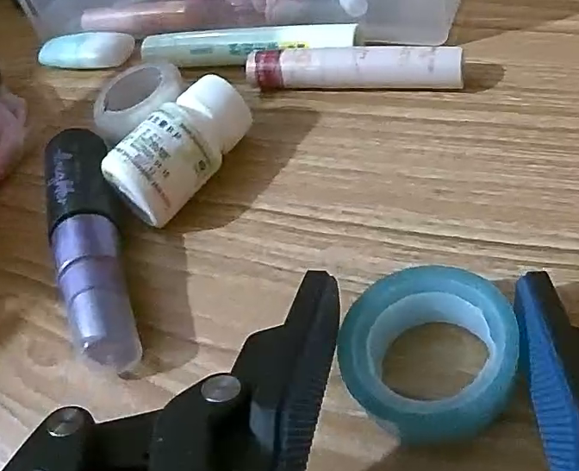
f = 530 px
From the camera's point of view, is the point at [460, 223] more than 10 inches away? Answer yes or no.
no
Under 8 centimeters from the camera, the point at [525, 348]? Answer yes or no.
no
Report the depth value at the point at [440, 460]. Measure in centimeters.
Around 11.0 centimeters.
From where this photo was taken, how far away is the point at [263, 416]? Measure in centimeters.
I'd say 8.2 centimeters.
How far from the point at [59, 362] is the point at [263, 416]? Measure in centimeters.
Around 10.6 centimeters, point to point.
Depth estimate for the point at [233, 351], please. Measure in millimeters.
144 millimeters from the camera.
